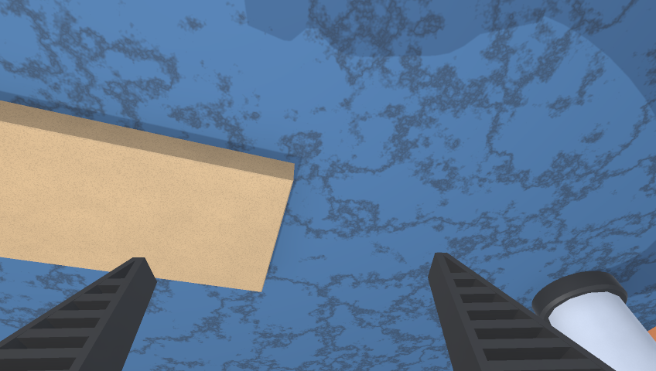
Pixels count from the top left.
Tell me the distance between the camera and point (533, 281).
(a) 618 mm
(b) 366 mm
b
Which object, point (142, 8) or the box at pixel (136, 200), has more distance to the camera?
(a) the box at pixel (136, 200)
(b) point (142, 8)
a
Which one is more distant from the lens: point (237, 22) or point (640, 158)?
(a) point (640, 158)
(b) point (237, 22)
a
I'm trying to figure out if point (9, 126) or point (620, 113) is closer to the camera. Which?
(a) point (620, 113)
(b) point (9, 126)
b
